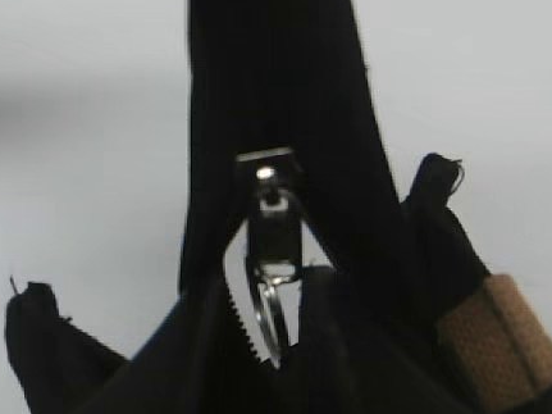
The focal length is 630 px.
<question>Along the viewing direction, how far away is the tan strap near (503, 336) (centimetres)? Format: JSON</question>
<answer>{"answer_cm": 17.0}</answer>
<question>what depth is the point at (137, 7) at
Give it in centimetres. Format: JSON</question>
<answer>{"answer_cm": 44.4}</answer>
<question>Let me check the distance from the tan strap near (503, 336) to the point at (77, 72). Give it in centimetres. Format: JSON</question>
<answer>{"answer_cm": 32.9}</answer>
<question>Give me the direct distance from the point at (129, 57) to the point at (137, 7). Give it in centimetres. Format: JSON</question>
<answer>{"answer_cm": 5.0}</answer>
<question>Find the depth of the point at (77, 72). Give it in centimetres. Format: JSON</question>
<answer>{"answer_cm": 40.9}</answer>
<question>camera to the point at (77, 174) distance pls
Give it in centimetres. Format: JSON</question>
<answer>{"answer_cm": 36.6}</answer>
